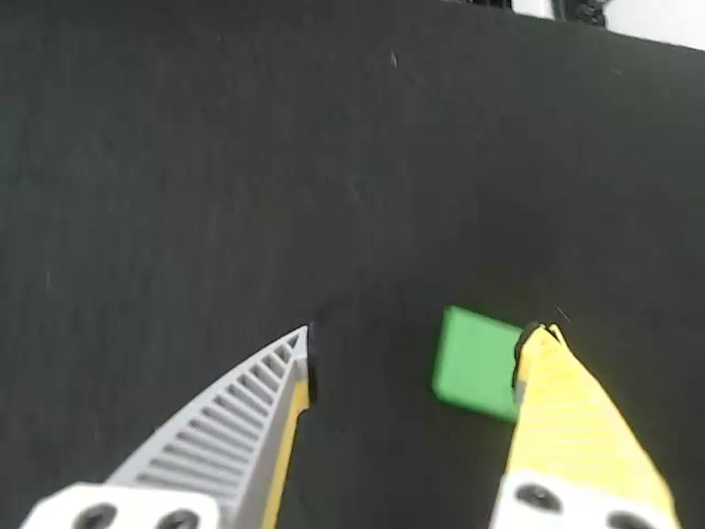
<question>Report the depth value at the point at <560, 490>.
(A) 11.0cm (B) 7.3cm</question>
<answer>B</answer>
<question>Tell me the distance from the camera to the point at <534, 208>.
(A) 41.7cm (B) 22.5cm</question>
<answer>B</answer>
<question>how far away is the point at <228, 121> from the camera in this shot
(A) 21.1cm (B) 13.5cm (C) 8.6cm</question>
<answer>A</answer>
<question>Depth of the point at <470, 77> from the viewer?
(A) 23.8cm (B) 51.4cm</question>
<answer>A</answer>
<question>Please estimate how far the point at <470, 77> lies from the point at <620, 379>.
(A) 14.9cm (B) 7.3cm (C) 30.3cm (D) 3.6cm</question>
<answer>A</answer>
